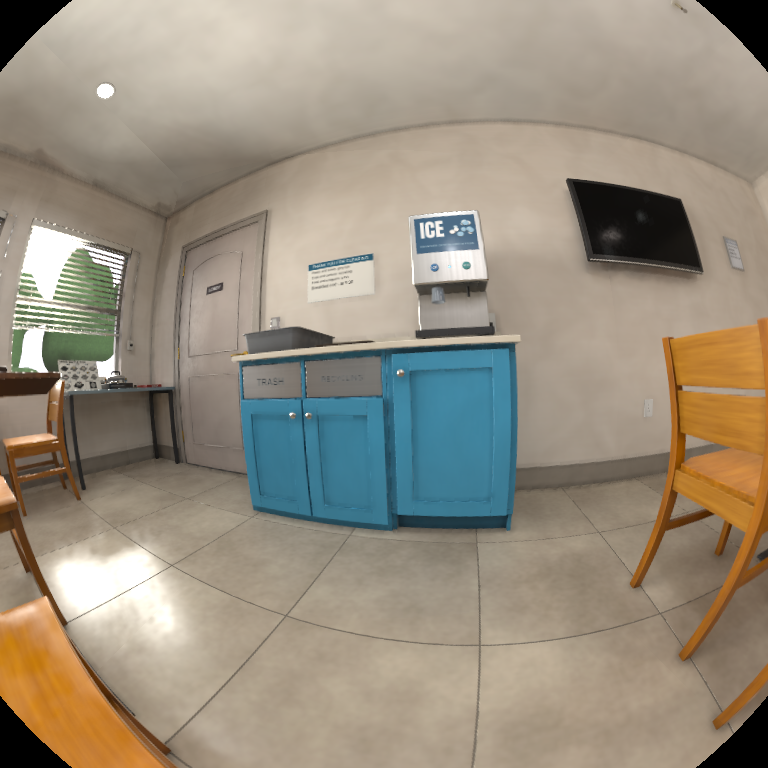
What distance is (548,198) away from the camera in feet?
5.17

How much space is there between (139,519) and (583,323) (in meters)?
2.93

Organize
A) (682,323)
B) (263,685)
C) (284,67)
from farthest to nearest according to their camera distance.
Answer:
1. (682,323)
2. (284,67)
3. (263,685)

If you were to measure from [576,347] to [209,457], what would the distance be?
300.8cm

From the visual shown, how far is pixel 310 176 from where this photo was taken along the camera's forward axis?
201.3 cm

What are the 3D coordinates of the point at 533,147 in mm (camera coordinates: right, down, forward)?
(1140, -1803, 1564)

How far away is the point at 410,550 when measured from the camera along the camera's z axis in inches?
44.97

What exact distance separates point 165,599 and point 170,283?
2.94 meters

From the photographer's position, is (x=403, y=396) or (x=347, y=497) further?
(x=347, y=497)

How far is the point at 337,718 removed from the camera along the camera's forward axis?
13.72 inches

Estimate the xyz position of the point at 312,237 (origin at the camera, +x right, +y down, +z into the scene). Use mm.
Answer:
(-536, -1099, 2009)

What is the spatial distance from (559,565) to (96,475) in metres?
3.35

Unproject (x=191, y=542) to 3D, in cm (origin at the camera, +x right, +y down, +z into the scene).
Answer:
(-92.2, 75.9, 107.9)

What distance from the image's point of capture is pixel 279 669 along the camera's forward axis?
19.11 inches

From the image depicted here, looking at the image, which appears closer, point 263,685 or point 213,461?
point 263,685

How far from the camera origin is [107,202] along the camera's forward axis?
1665mm

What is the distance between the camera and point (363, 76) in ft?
4.05

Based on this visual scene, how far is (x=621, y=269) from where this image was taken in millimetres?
1468

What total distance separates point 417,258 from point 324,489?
1.21 m

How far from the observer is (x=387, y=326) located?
6.185 feet

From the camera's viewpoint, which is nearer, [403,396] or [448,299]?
[403,396]

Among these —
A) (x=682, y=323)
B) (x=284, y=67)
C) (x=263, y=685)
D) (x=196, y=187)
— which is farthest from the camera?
(x=196, y=187)

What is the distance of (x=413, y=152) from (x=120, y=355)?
3.25m
